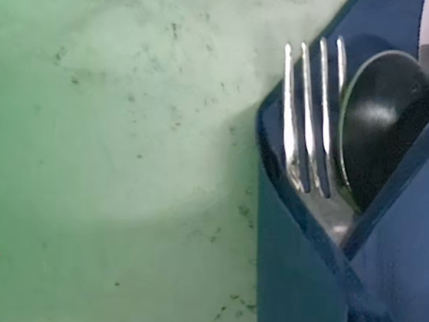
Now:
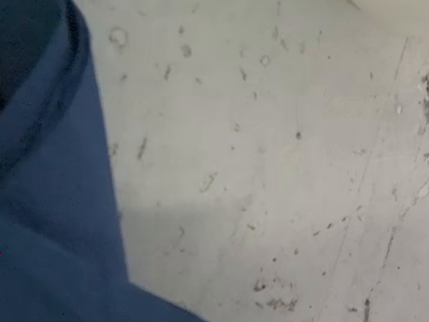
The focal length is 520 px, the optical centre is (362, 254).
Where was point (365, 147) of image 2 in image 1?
out of view
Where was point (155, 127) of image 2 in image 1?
out of view
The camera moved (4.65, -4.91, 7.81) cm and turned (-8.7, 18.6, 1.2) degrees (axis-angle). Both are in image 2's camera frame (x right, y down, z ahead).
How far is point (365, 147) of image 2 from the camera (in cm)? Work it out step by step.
Same point in image 1: out of view, so can't triangulate
Depth by eye: about 15.5 cm
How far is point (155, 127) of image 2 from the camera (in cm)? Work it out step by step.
Same point in image 1: out of view, so can't triangulate
Depth by eye: about 11.3 cm
